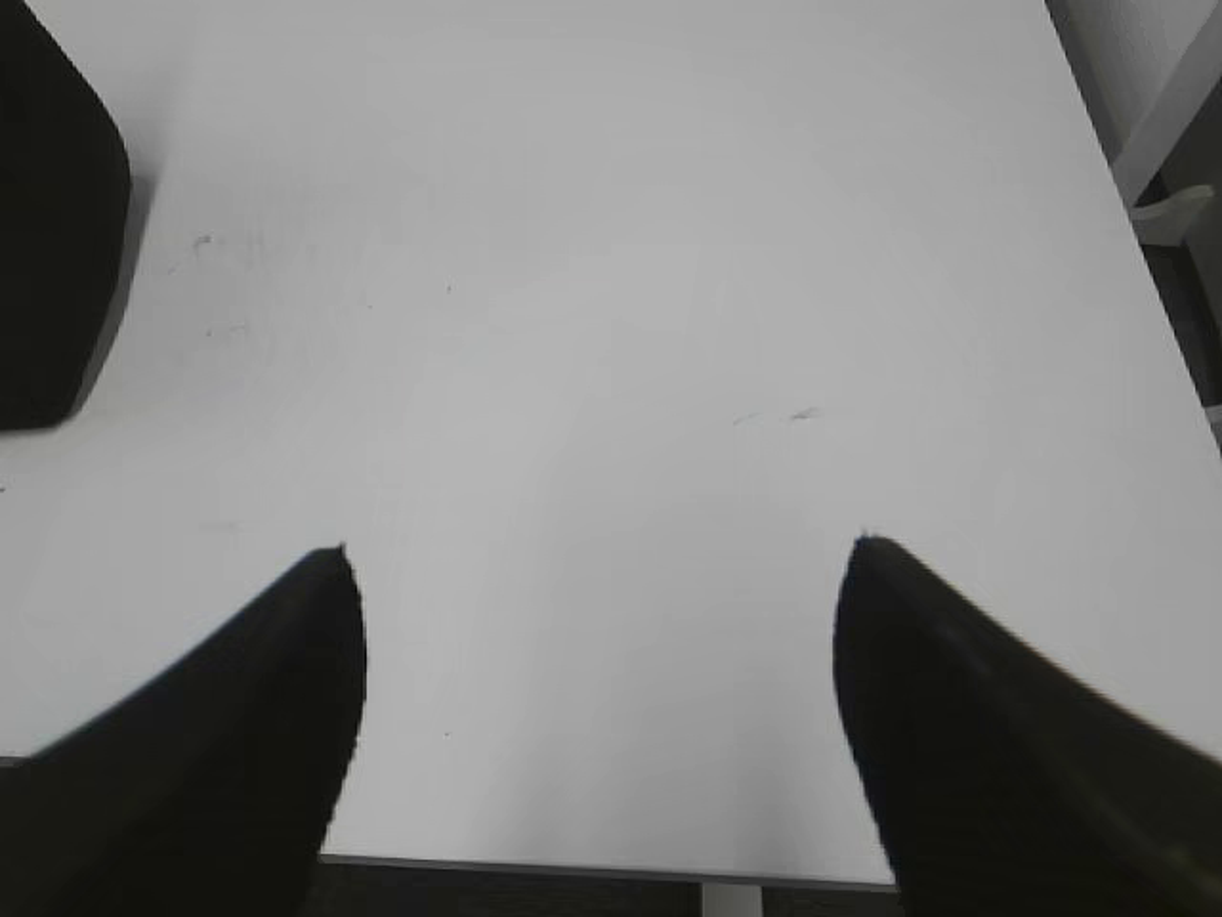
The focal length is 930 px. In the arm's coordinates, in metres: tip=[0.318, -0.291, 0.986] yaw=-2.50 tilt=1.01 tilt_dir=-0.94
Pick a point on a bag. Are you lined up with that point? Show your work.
Bag: pixel (56, 230)
Going straight down, the gripper lands at: (582, 894)
Gap right in the image ≈ -0.202 m
Gap up in the image ≈ 0.221 m
Image right, in the arm's axes = (cos(yaw), sin(yaw)) = (cos(-2.50), sin(-2.50)) = (-0.801, -0.598)
Image up, in the arm's axes = (-sin(yaw), cos(yaw)) = (0.598, -0.801)
Move = gap right × image right + gap up × image up = -0.202 × (-0.801, -0.598) + 0.221 × (0.598, -0.801) = (0.294, -0.056) m
Goal = tip + move = (0.318, -0.291) + (0.294, -0.056) = (0.612, -0.347) m
Distance to move = √(0.294² + (-0.056)²) = 0.299 m
Lined up (within 0.02 m)? 0.299 ≥ 0.02, so no
